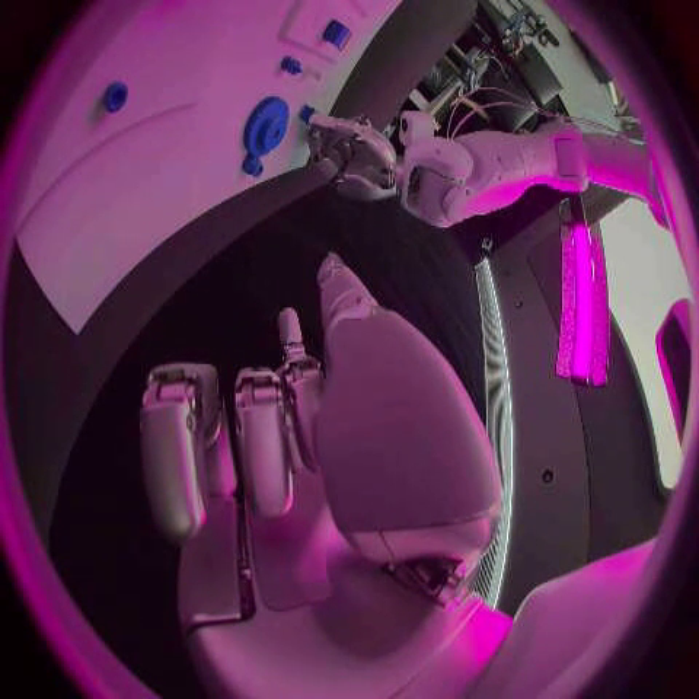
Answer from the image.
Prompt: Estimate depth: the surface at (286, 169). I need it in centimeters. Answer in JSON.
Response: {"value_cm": 26.9}

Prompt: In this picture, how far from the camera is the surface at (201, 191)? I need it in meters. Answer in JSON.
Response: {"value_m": 0.152}

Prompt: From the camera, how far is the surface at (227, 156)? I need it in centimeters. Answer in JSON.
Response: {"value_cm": 15.0}

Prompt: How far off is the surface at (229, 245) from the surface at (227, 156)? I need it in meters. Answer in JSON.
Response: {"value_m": 0.164}

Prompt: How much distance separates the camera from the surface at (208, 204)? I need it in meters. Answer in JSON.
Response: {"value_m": 0.176}

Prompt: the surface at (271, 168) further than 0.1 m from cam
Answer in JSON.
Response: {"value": true}

